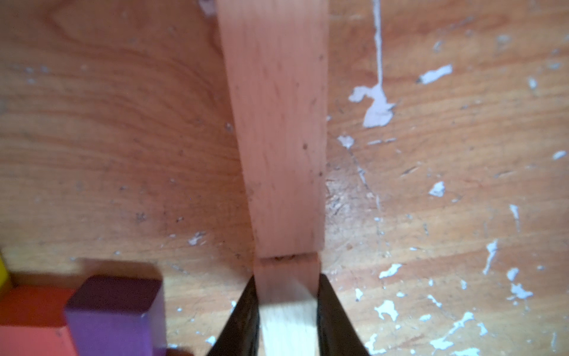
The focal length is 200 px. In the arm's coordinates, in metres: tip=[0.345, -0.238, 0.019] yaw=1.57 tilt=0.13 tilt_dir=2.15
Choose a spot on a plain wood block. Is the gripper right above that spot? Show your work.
Plain wood block: pixel (287, 320)
Spot straight below the gripper: (288, 284)
Offset right in the picture ≈ -0.002 m
Offset up in the picture ≈ 0.001 m
Picture right, in the arm's axes = (cos(yaw), sin(yaw)) = (cos(1.57), sin(1.57)) = (0.001, 1.000)
Picture up, in the arm's axes = (-sin(yaw), cos(yaw)) = (-1.000, 0.001)
Move = offset right × picture right + offset up × picture up = -0.002 × (0.001, 1.000) + 0.001 × (-1.000, 0.001) = (-0.001, -0.002) m
New position = tip + move = (0.345, -0.238) + (-0.001, -0.002) = (0.344, -0.240) m
Length of the move = √((-0.001)² + (-0.002)²) = 0.002 m
Lined up (within 0.02 m)? 0.002 < 0.02, so yes
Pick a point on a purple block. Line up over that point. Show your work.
Purple block: pixel (114, 311)
Spot straight below the gripper: (288, 284)
Offset right in the picture ≈ -0.069 m
Offset up in the picture ≈ 0.008 m (measured in the arm's xy plane; from this camera angle, the point appears below the landing spot)
Picture right, in the arm's axes = (cos(yaw), sin(yaw)) = (cos(1.57), sin(1.57)) = (0.001, 1.000)
Picture up, in the arm's axes = (-sin(yaw), cos(yaw)) = (-1.000, 0.001)
Move = offset right × picture right + offset up × picture up = -0.069 × (0.001, 1.000) + 0.008 × (-1.000, 0.001) = (-0.008, -0.069) m
New position = tip + move = (0.345, -0.238) + (-0.008, -0.069) = (0.337, -0.307) m
Length of the move = √((-0.008)² + (-0.069)²) = 0.069 m
Lined up before the move (within 0.02 m)? 0.069 ≥ 0.02, so no
